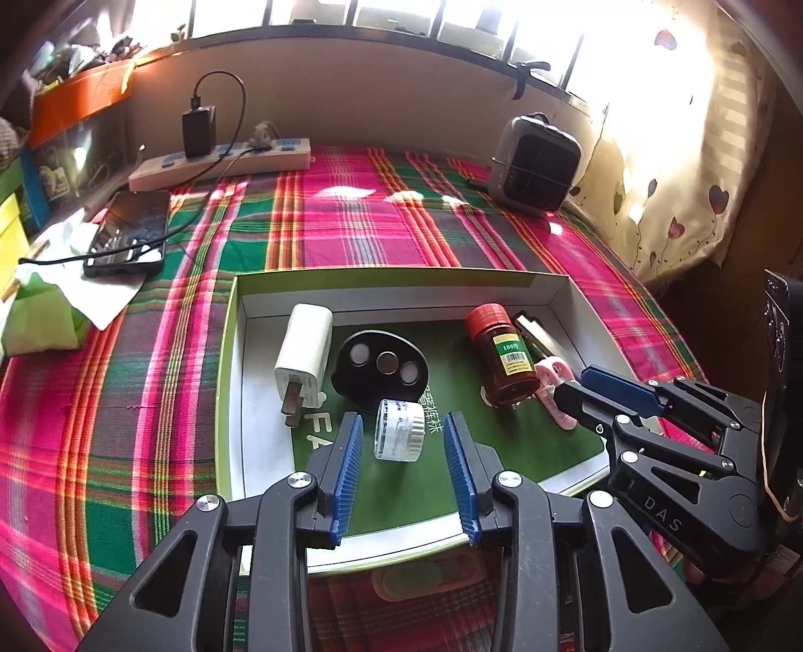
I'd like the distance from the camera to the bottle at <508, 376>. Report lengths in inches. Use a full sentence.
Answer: Measured from the camera, the bottle at <508, 376> is 6.1 in away.
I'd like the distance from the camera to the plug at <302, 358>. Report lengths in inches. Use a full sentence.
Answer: Measured from the camera, the plug at <302, 358> is 5.0 in away.
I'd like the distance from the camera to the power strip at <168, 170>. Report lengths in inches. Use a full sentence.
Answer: Measured from the camera, the power strip at <168, 170> is 10.2 in away.
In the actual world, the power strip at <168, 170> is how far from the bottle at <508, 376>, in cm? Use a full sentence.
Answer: The estimated distance from the bottle at <508, 376> to the power strip at <168, 170> is 42.7 cm.
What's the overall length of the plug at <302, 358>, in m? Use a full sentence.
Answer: The length of the plug at <302, 358> is about 0.059 m.
